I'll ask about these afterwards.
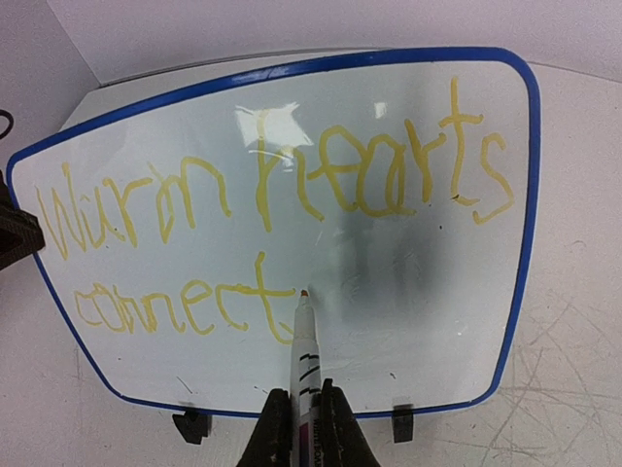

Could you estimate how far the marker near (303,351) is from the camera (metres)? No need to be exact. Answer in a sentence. It's about 0.11 m away.
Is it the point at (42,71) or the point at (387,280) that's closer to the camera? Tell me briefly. Going with the point at (387,280).
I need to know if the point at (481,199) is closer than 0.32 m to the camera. yes
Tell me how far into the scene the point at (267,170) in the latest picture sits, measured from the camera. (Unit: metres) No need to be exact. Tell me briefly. 0.14 m.
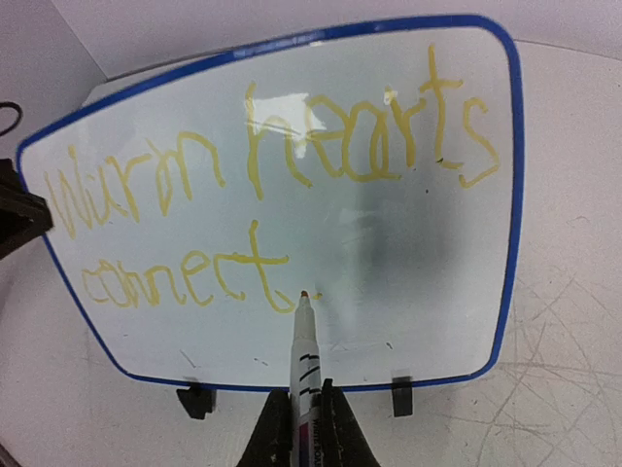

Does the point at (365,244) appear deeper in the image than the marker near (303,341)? yes
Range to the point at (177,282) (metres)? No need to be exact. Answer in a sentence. The camera is 0.19 m from the point at (177,282).
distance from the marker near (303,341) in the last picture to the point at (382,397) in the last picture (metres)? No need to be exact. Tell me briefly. About 0.15 m, straight-line.
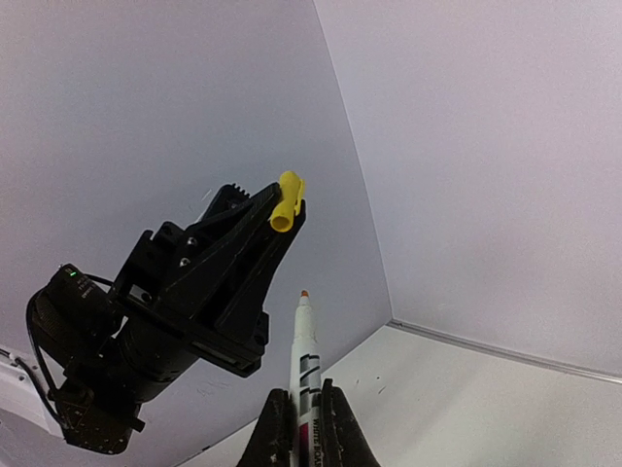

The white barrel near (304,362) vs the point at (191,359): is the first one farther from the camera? no
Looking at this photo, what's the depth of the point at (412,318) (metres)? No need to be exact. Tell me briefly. Somewhere near 0.82 m.
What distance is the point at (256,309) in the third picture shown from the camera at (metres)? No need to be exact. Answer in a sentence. I'd estimate 0.18 m.
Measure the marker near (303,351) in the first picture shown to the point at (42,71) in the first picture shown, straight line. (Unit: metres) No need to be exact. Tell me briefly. Somewhere around 0.78 m.
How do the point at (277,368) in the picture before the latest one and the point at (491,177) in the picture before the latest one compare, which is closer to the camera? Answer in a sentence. The point at (491,177) in the picture before the latest one is closer.
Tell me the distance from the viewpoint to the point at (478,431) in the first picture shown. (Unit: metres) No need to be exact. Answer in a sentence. The point at (478,431) in the first picture shown sits about 0.20 m away.
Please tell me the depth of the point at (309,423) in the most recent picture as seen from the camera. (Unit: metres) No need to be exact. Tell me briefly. Estimated at 0.07 m.
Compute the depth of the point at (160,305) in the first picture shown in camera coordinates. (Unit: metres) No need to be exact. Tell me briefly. Roughly 0.18 m from the viewpoint.
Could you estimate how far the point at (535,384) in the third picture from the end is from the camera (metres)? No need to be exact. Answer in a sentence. That's 0.20 m.
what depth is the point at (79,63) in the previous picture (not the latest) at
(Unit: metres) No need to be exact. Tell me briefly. Roughly 0.59 m.
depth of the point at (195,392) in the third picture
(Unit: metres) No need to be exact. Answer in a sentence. I'd say 0.57 m.
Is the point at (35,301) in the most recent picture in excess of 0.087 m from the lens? yes
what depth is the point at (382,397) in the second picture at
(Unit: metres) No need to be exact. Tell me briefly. Maybe 0.22 m.
